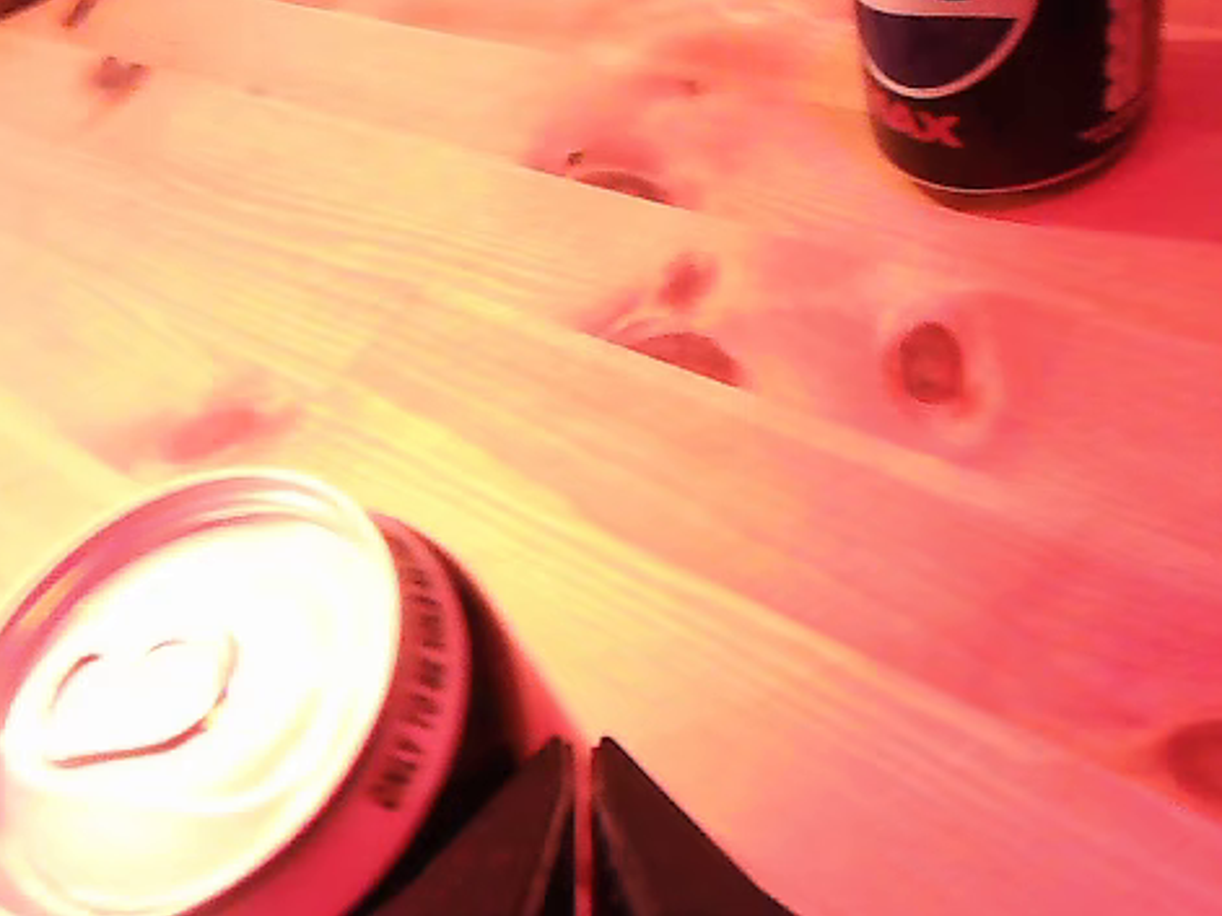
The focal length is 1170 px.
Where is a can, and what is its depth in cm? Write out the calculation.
Position in the image: (1007, 14)
Endpoints: (860, 45), (1158, 45)
Size in the image = 1158 - 860 = 298 px
Real size: about 6.3 cm
Depth = focal length * real size / size in the image = 1170 * 6.3 / 298 = 24.7 cm
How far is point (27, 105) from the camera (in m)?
0.48
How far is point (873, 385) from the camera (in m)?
0.26
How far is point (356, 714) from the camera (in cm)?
11.4
